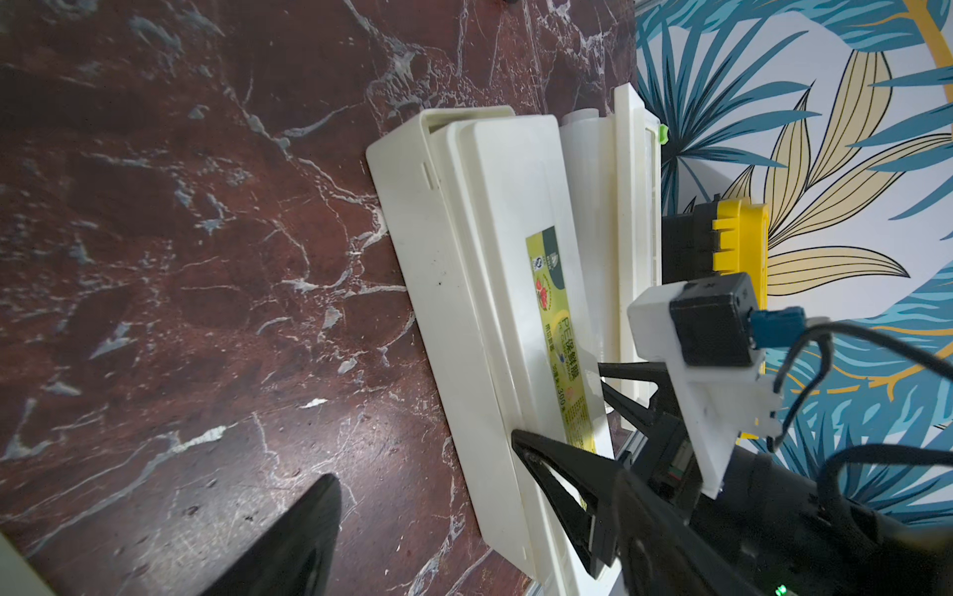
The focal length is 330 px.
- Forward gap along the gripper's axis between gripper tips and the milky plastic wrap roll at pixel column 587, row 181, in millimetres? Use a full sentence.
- The remaining forward travel before the fingers are even with the milky plastic wrap roll at pixel column 587, row 181 is 308mm.
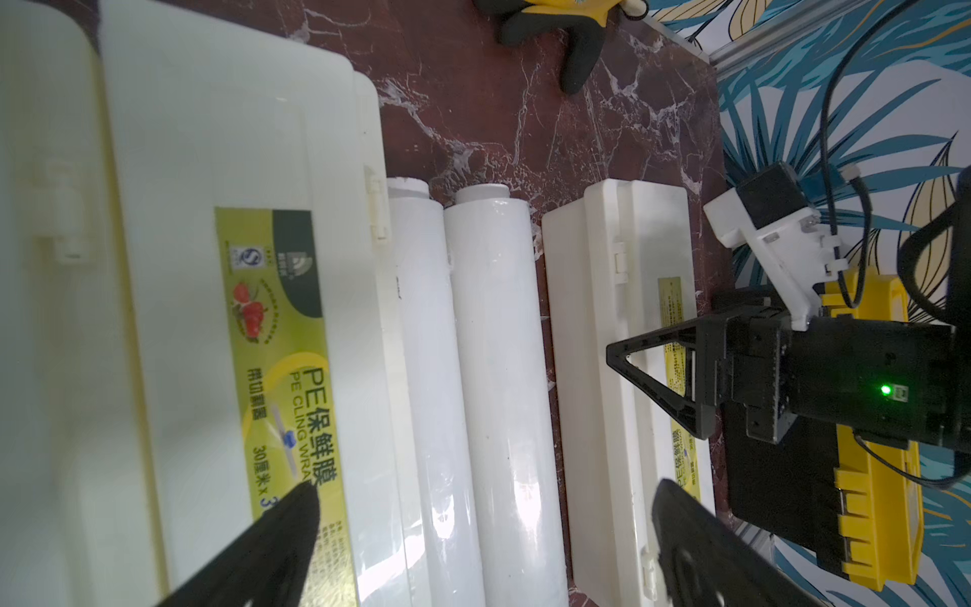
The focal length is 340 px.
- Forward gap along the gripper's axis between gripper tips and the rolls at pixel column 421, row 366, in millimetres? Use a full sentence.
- The remaining forward travel before the fingers are even with the rolls at pixel column 421, row 366 is 96mm.
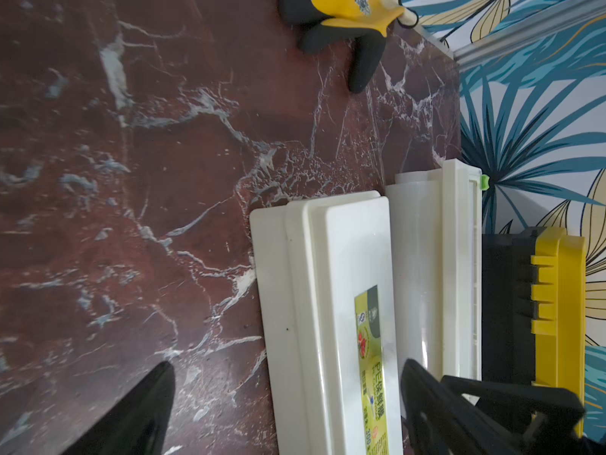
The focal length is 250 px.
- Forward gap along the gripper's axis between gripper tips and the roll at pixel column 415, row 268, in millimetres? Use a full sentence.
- The remaining forward travel before the fingers are even with the roll at pixel column 415, row 268 is 209mm.
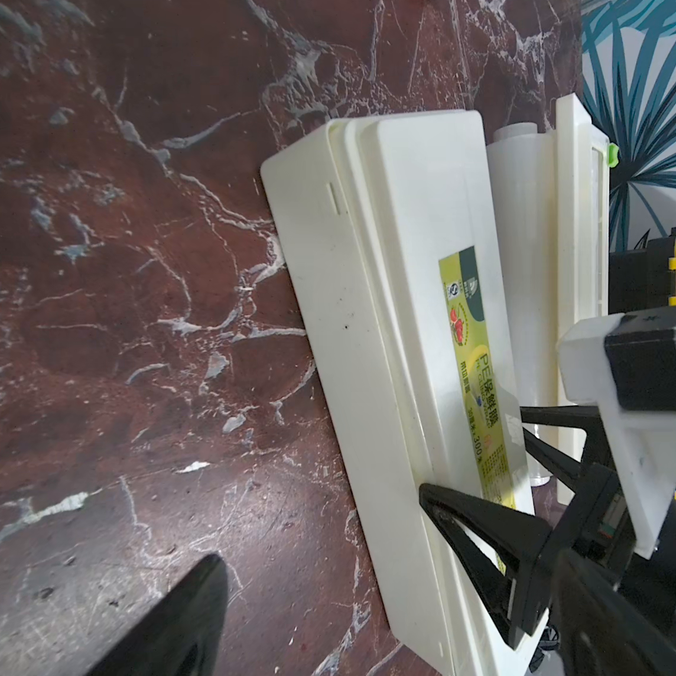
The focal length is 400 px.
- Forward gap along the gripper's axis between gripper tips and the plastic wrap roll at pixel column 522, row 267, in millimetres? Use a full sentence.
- The remaining forward travel before the fingers are even with the plastic wrap roll at pixel column 522, row 267 is 294mm.
